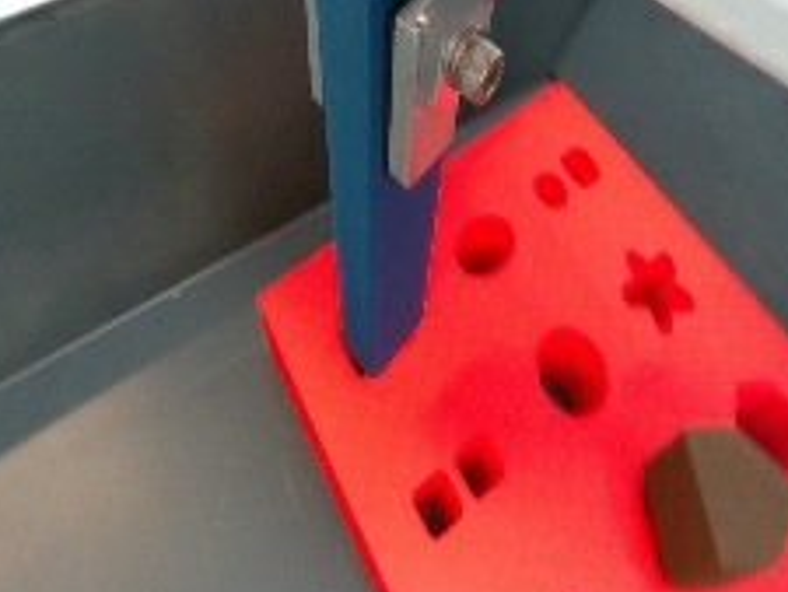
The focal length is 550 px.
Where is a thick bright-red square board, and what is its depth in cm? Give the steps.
Position in the image: (488, 502)
Edge pixels: (375, 576), (758, 304)
Size in the image = √((758 − 375)² + (576 − 304)²) = 470 px
Real size ≈ 23.2 cm
Distance from the camera = focal length × real size / size in the image = 550 × 23.2 / 470 = 27.1 cm
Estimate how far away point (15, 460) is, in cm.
30.9
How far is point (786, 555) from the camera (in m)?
0.241
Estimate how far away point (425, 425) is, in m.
0.267
